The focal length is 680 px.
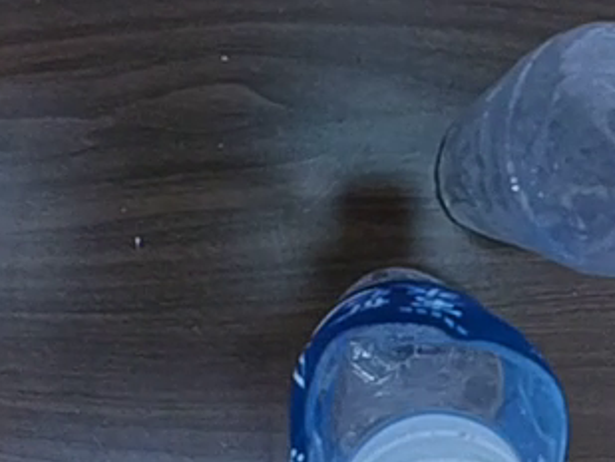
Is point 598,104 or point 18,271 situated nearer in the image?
point 598,104

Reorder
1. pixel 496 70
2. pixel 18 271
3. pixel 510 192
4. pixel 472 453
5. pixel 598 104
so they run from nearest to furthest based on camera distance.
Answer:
pixel 472 453
pixel 598 104
pixel 510 192
pixel 496 70
pixel 18 271

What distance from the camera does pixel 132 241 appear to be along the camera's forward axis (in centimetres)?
30.7

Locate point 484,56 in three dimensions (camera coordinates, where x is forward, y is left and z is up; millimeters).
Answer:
(291, -79, 79)

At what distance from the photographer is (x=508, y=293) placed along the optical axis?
0.29m

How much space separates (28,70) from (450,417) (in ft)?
0.94

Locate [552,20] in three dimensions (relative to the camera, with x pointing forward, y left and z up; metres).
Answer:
(0.287, -0.111, 0.098)

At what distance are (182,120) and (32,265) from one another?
4.02 inches

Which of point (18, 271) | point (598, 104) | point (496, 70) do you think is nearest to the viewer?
point (598, 104)

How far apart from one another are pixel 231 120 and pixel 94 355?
12.8 cm

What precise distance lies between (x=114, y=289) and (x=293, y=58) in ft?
0.44

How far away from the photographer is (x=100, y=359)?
0.31m

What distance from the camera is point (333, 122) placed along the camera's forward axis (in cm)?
29.8

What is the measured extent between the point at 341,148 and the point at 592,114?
185mm

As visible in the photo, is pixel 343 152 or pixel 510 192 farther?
pixel 343 152

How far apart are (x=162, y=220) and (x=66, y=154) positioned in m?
0.06

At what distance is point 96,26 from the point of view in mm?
308

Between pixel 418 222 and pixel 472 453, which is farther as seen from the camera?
pixel 418 222

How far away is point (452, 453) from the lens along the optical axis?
8.9cm

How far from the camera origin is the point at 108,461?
0.31 m

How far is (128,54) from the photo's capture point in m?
0.31

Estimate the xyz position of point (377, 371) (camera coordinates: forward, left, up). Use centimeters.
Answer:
(12.7, -1.3, -2.7)

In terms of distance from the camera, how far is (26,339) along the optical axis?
31.4cm
